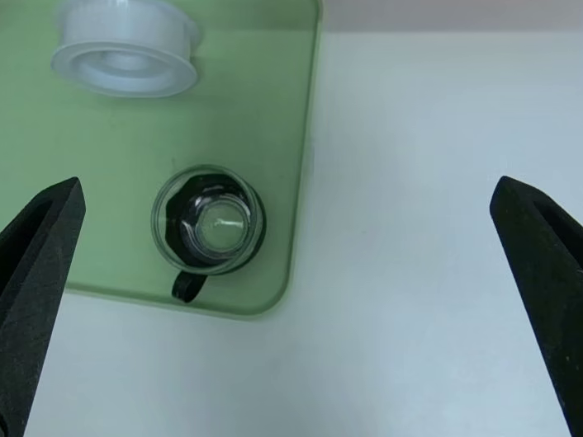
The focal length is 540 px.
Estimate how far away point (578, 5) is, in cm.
37.1
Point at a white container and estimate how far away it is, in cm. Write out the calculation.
Position in the image: (130, 35)
Edge pixels: (61, 35), (191, 55)
Size in the image = √((191 - 61)² + (55 - 35)²) = 132 px
Actual size ≈ 8.8 cm
Depth = focal length × actual size / size in the image = 540 × 8.8 / 132 = 36.0 cm
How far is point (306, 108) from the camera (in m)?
0.41
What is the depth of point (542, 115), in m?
0.37
